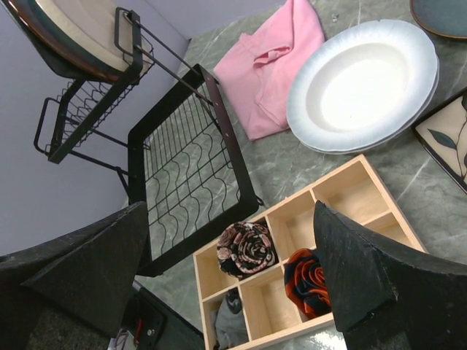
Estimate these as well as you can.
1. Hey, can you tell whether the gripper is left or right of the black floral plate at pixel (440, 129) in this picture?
Left
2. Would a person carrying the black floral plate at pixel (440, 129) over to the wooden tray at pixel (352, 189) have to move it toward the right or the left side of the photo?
Left
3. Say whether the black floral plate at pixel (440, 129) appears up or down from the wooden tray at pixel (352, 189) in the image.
Up
